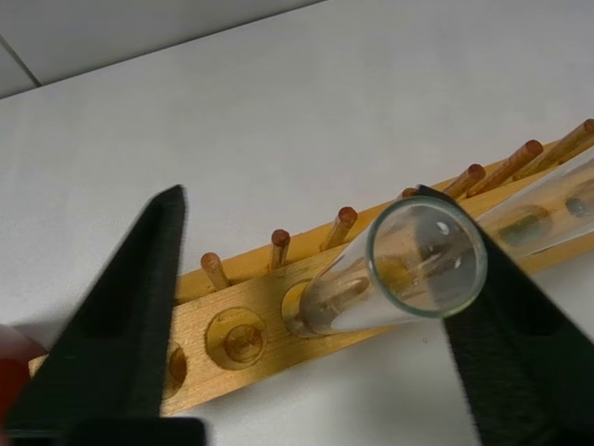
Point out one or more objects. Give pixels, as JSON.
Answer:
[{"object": "empty glass tube", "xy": [414, 263]}]

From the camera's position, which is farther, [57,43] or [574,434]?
[57,43]

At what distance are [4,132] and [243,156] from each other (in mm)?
156

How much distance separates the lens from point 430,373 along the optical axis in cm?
24.6

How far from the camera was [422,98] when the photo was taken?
11.63 inches

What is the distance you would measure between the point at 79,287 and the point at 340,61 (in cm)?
21.6

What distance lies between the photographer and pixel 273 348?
159mm

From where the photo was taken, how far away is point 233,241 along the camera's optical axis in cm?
26.1

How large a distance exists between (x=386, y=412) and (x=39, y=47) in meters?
0.288

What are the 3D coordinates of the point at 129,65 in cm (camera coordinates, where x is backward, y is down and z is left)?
(-29.4, -10.6, 11.3)

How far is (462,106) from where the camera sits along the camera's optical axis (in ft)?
0.969

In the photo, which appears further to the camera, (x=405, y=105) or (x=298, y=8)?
(x=298, y=8)

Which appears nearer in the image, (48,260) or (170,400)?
(170,400)

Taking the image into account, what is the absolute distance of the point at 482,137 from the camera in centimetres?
28.9

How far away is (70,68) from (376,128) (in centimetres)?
20.3

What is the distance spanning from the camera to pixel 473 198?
0.187 m

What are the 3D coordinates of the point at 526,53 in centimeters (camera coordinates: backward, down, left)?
(-31.0, -11.4, -15.2)

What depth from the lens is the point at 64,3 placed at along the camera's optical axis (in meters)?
0.239
